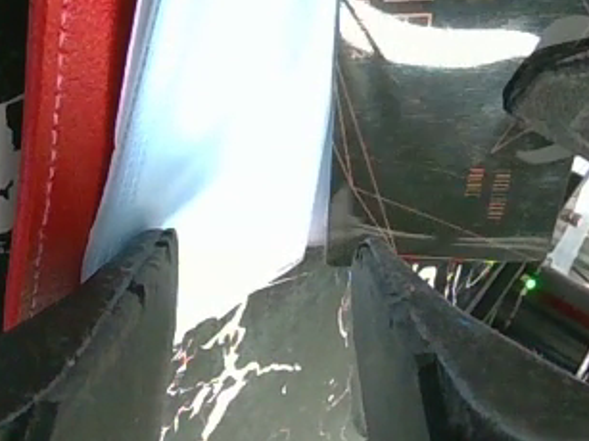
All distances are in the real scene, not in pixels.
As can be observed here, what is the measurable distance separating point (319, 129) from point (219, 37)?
0.043 metres

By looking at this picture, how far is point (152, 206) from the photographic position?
5.52 inches

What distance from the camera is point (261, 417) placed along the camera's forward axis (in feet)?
0.876

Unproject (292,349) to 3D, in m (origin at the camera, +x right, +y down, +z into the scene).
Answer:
(-0.001, 0.039, 0.258)

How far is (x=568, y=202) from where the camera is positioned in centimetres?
60.7

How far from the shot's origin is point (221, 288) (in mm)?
175

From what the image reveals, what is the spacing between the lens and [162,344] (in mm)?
136

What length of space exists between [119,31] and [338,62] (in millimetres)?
61

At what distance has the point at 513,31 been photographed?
16.6cm

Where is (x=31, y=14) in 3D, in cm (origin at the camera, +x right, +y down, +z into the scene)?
(-3.2, -2.5, 9.9)

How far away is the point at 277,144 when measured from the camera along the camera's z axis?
6.42 inches

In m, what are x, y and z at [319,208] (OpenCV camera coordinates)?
(0.005, -0.003, 0.183)

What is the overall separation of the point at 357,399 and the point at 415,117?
216 mm

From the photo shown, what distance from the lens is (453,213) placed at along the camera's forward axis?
192mm

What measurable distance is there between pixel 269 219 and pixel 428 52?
0.047m

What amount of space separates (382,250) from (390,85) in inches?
1.85

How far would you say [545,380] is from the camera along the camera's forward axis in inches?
3.34
